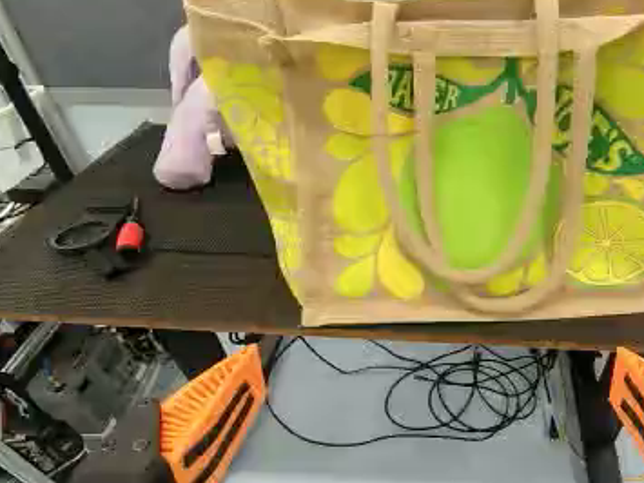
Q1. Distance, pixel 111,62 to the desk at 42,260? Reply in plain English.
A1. Between pixel 111,62 and the desk at 42,260, the distance is 25.3 inches.

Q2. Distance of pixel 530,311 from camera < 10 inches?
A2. No

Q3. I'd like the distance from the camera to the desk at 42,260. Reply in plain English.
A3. The distance between the lens and the desk at 42,260 is 24.7 inches.

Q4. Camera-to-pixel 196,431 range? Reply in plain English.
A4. Measured from the camera, pixel 196,431 is 5.5 inches away.

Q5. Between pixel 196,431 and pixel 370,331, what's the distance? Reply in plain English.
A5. A straight line from pixel 196,431 to pixel 370,331 would be 12.3 inches long.

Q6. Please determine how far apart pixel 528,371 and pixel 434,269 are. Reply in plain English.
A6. From pixel 528,371 to pixel 434,269 it is 29.9 inches.

